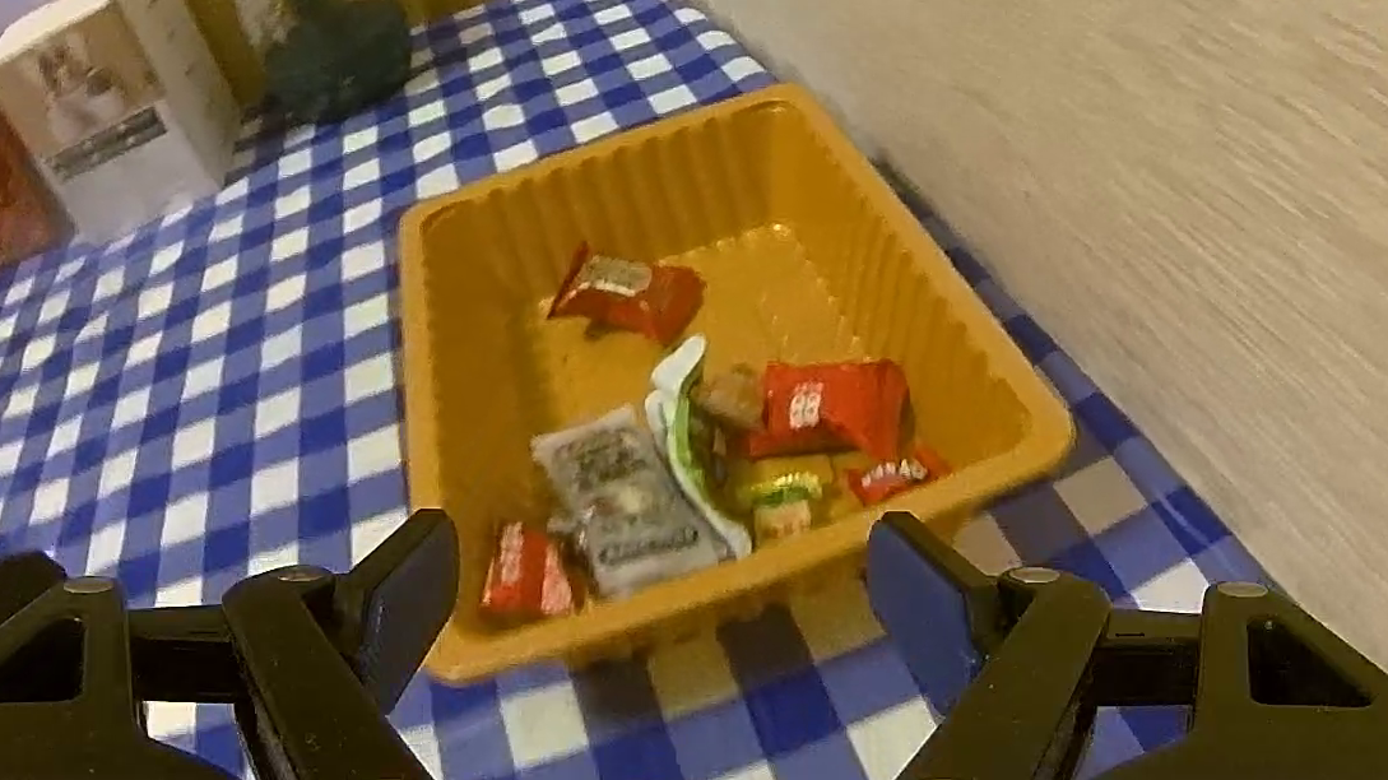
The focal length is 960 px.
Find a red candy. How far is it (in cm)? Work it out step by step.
Position in the image: (831, 405)
Endpoints: (764, 408), (903, 411)
Span in the image = √((903 - 764)² + (411 - 408)²) = 139 px
Real span ≈ 5.5 cm
Depth = focal length · real span / span in the image = 960 · 5.5 / 139 = 38.0 cm
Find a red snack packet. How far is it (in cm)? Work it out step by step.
Position in the image: (634, 296)
Endpoints: (565, 278), (696, 312)
Span in the image = √((696 - 565)² + (312 - 278)²) = 135 px
Real span ≈ 6.4 cm
Depth = focal length · real span / span in the image = 960 · 6.4 / 135 = 45.5 cm
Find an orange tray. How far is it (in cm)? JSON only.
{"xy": [817, 267], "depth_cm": 46.4}
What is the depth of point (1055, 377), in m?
0.38
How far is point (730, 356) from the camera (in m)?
0.44
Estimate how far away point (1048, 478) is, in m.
0.34
